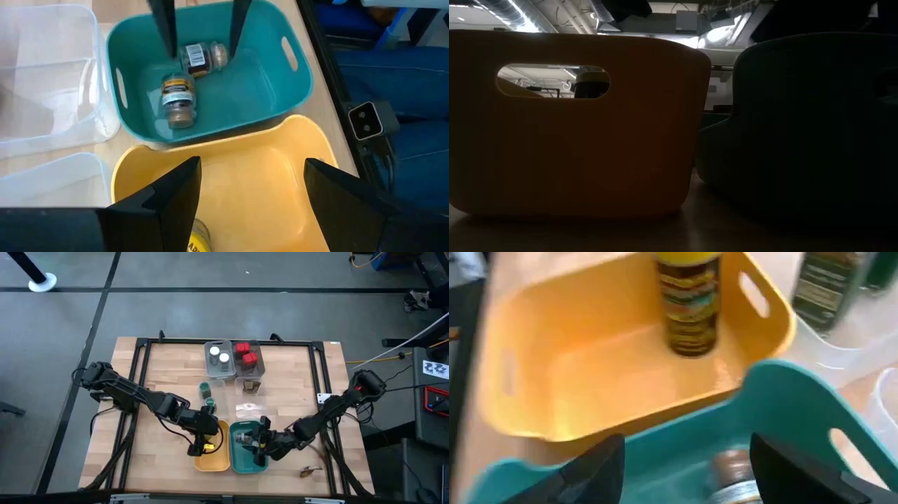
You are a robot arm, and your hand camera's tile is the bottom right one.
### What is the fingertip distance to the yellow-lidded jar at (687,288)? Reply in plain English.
The separation between the fingertips and the yellow-lidded jar at (687,288) measures 5.8 in.

